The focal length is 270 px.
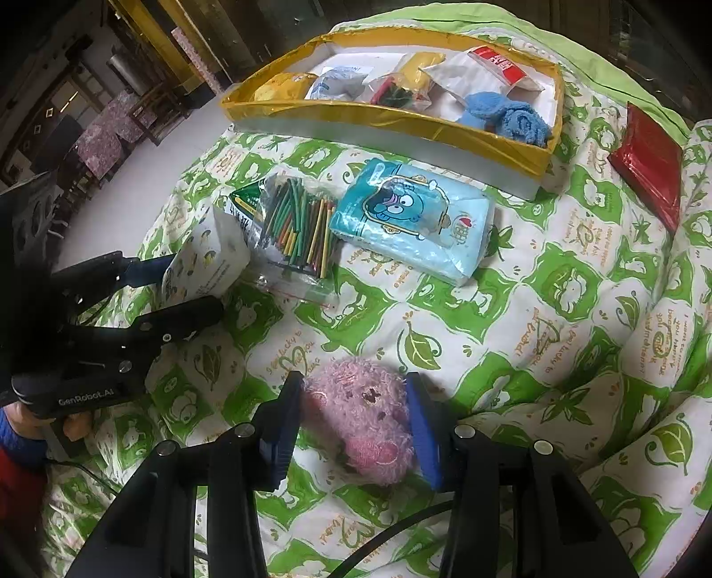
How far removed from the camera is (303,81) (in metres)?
0.204

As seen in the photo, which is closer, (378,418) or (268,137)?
(378,418)

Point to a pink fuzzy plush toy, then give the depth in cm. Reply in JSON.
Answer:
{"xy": [360, 418], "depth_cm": 9.9}

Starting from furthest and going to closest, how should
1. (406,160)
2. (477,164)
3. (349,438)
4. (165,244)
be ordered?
(165,244), (406,160), (477,164), (349,438)

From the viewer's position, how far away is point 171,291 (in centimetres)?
14.5

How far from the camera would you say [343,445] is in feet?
0.317

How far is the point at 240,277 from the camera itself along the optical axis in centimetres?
16.9

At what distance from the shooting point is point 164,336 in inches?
4.65

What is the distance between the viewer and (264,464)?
67mm

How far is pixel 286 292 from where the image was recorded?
0.501 feet

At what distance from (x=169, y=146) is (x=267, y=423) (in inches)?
97.07

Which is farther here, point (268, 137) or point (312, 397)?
point (268, 137)

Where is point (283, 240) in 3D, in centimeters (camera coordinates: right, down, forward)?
(-3.8, -3.7, 14.5)

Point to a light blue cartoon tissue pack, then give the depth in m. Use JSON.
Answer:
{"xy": [414, 222], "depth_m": 0.126}

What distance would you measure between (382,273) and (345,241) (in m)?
0.027

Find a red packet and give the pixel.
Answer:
[649,165]

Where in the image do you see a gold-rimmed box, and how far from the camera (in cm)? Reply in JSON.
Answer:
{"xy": [391, 118], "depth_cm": 13.1}

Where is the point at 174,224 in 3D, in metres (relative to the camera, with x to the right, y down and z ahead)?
(-0.161, -0.074, 0.202)

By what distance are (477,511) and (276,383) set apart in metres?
0.120

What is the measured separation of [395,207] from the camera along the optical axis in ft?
0.432

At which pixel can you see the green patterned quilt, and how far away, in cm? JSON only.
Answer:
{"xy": [556, 311], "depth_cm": 10.8}

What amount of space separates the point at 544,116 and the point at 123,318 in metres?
0.404
